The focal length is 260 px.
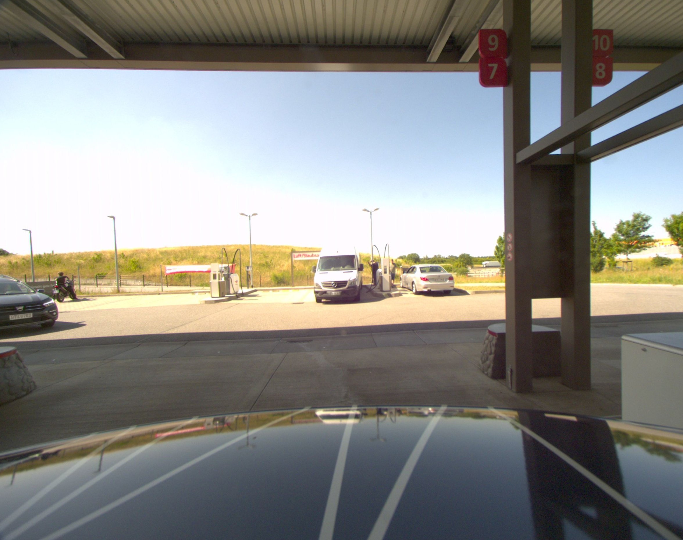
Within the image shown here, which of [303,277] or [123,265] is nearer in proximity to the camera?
[303,277]

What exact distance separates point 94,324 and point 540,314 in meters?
12.4

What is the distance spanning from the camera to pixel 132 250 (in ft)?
170

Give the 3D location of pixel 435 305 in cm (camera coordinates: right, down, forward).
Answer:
(374, 143, 1035)

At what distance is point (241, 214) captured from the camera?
17.7 metres

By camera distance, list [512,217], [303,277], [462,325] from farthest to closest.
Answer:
[303,277] → [462,325] → [512,217]

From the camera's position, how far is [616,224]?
24773 millimetres

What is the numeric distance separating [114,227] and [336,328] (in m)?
18.8

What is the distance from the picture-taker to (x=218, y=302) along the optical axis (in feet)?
40.8

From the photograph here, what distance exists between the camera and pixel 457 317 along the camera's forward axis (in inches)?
309

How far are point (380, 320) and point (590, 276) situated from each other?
5.59 meters

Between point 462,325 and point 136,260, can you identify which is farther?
point 136,260

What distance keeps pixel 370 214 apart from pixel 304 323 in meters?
11.7

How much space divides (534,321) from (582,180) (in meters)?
1.60

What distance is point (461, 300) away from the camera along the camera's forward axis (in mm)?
11176

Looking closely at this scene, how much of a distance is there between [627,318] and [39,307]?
53.6 feet

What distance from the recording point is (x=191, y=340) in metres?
6.59

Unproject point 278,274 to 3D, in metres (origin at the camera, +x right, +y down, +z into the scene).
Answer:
(-8.58, 0.68, 36.68)

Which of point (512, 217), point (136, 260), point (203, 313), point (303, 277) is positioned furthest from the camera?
point (136, 260)

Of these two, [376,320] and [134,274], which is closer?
[376,320]

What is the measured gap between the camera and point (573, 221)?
111 inches

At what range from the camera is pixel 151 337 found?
7.07 meters

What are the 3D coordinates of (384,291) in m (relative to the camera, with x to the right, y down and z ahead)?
(2.12, 1.06, 12.95)
